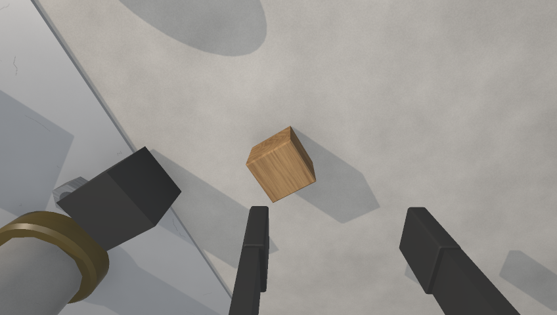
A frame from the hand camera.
How far is point (358, 10) from me, looking through this camera? Answer: Approximately 15.6 cm.
Which of point (196, 288) or the block located at (281, 165) is the shorter distance from the camera? Answer: The block located at (281, 165).
How far from the camera would you say point (235, 114) is? Answer: Approximately 18.4 cm.
How far off is point (134, 147) from whoever took this picture? Answer: Approximately 19.8 cm.
Which is further into the scene, point (125, 126) or point (108, 284)? Answer: Point (108, 284).
Find the real distance, not the image one, between point (492, 123) and the block located at (281, 165). Answer: Approximately 14.9 cm.
